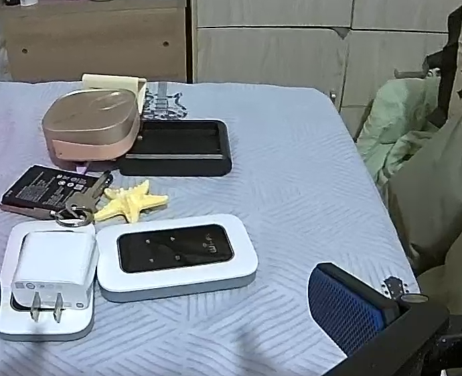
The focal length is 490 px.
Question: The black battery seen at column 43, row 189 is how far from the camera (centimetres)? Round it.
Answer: 35 centimetres.

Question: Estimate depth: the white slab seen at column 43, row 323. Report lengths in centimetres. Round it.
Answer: 25 centimetres.

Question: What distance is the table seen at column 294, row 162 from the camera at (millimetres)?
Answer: 409 millimetres.

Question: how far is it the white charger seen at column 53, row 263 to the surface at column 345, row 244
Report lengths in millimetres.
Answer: 186 millimetres.

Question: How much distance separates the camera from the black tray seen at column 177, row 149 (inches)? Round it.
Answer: 15 inches.

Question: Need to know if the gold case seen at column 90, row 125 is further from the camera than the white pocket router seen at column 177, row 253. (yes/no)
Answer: Yes.

